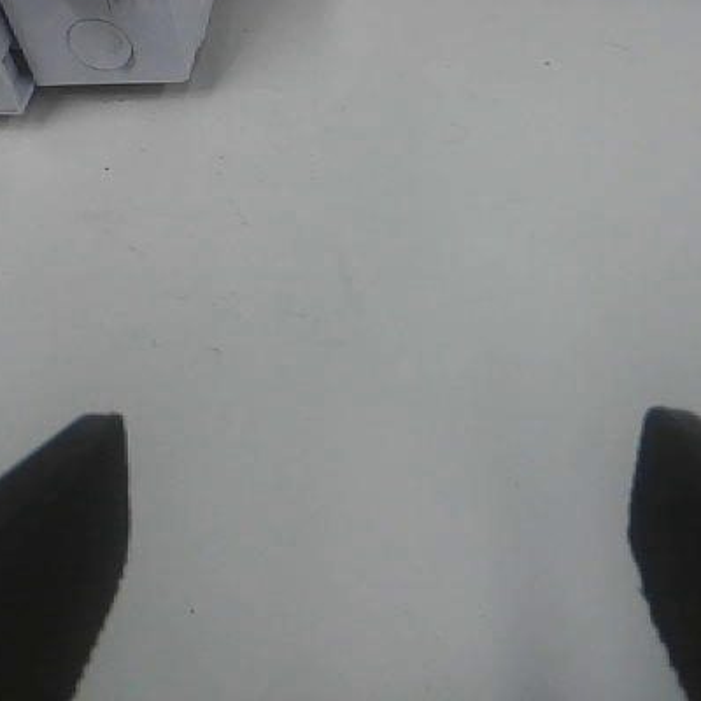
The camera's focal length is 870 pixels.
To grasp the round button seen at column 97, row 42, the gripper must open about 0.036 metres.
